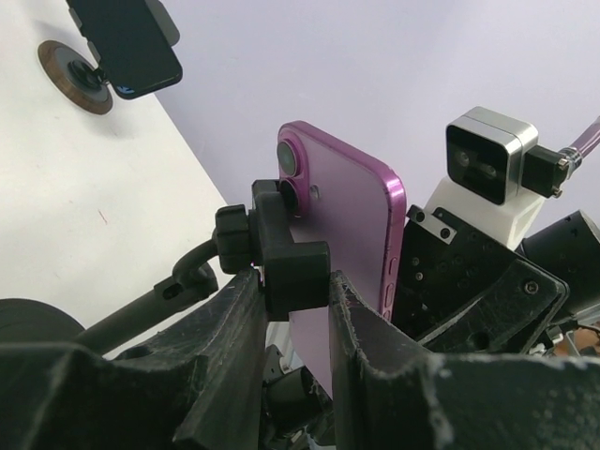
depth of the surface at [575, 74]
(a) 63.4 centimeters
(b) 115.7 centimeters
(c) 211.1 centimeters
a
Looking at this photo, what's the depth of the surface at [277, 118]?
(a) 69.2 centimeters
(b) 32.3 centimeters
a
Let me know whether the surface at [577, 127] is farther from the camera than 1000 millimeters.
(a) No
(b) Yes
a
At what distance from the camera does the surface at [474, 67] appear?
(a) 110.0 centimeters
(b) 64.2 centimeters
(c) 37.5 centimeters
b
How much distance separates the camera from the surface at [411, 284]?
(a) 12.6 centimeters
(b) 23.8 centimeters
b
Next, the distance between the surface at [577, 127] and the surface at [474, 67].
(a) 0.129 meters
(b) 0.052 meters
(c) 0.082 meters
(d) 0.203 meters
d
